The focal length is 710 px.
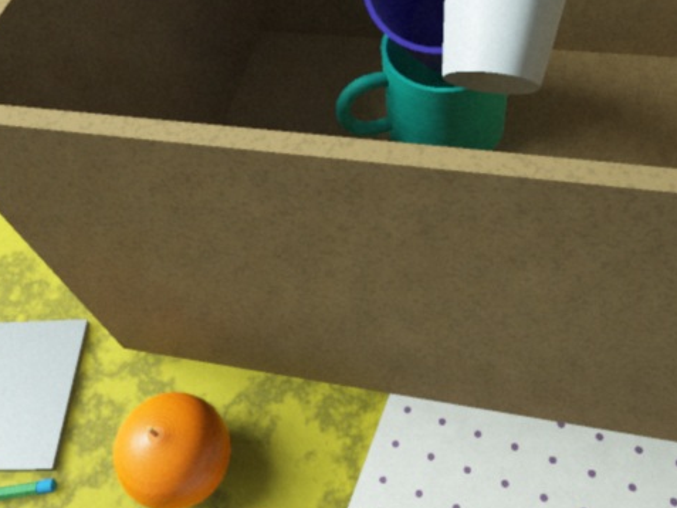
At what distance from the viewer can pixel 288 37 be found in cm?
58.1

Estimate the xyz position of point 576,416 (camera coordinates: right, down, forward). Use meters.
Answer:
(0.128, 0.087, 0.385)

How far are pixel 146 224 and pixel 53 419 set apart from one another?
7.53 inches

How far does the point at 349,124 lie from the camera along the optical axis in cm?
47.8

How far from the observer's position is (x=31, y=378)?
446 mm

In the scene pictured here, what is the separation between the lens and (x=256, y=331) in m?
0.38

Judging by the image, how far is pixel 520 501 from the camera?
38.0 cm

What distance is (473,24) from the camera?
0.32 meters

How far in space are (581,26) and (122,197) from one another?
380mm

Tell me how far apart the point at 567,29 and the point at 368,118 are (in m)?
0.16

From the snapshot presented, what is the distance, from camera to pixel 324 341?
1.216 feet

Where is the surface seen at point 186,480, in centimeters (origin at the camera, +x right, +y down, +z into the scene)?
(-7.6, 11.3, 36.2)

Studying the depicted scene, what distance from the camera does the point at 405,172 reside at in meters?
0.23

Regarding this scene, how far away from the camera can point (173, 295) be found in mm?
362

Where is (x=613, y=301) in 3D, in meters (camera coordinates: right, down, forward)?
(0.106, 0.018, 0.273)
